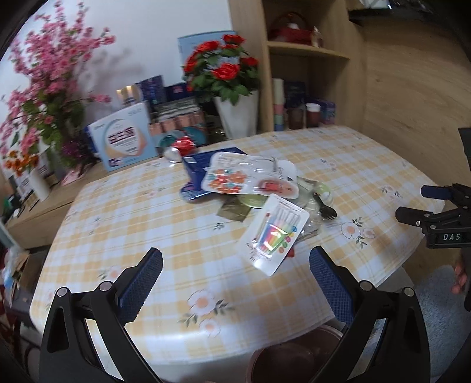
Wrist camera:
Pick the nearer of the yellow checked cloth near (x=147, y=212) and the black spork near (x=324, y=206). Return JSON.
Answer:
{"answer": "black spork"}
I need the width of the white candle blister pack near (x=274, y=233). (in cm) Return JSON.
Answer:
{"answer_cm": 6.9}
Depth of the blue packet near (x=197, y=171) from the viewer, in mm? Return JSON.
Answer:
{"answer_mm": 361}
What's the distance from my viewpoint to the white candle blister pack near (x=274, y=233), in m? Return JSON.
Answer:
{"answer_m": 0.252}
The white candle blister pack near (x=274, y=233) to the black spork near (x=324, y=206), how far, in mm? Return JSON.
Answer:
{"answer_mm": 109}
